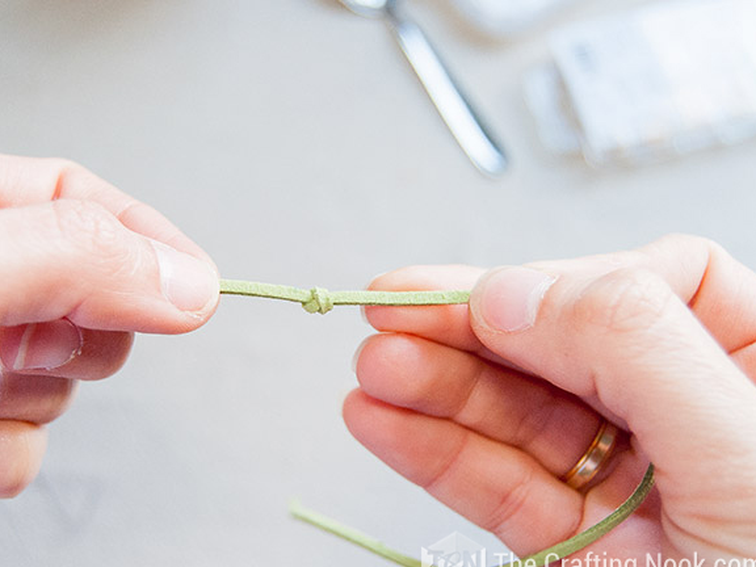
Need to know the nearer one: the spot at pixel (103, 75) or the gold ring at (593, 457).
the gold ring at (593, 457)
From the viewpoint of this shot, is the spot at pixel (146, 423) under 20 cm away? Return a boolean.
false
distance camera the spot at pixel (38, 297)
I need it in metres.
approximately 0.168 m
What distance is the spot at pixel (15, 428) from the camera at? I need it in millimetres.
approximately 214 mm
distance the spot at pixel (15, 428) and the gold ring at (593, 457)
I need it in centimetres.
approximately 12.2 cm
